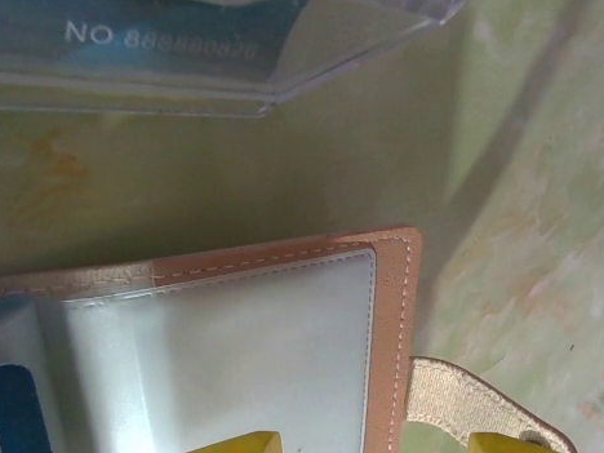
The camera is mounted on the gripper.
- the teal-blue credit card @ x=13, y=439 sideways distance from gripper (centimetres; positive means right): -5.4
